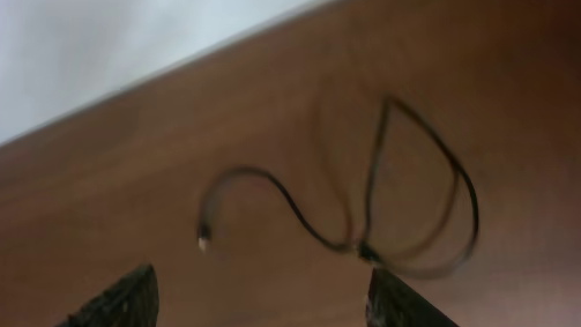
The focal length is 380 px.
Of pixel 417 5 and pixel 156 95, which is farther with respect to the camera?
pixel 156 95

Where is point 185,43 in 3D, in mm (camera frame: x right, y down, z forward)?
(-152, -173, 524)

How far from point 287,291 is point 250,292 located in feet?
0.161

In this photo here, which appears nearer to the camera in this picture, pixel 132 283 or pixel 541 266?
pixel 132 283

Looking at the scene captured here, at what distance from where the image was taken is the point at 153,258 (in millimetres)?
527

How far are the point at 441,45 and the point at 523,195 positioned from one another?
206 mm

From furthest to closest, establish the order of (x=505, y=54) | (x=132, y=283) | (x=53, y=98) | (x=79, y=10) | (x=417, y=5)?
(x=53, y=98) → (x=417, y=5) → (x=505, y=54) → (x=79, y=10) → (x=132, y=283)

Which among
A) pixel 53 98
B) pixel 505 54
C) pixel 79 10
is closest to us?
pixel 79 10

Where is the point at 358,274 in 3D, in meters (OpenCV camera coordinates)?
(0.081, 0.133, 0.462)

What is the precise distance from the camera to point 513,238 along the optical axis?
433mm

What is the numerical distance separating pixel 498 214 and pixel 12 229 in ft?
2.349

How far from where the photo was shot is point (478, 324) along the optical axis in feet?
1.396

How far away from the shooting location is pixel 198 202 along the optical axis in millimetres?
527

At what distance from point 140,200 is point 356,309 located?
33.6 centimetres

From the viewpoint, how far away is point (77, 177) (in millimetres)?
582

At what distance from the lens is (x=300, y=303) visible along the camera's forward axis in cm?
47.1

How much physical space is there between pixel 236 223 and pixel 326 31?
297 mm

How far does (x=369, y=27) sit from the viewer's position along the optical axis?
1.698 feet

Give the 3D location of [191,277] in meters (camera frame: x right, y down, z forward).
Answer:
(-0.136, 0.156, 0.508)

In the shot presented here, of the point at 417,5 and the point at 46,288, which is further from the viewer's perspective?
the point at 46,288

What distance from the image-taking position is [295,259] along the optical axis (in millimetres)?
482

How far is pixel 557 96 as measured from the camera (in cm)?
45.0

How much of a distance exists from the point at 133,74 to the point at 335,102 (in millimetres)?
311
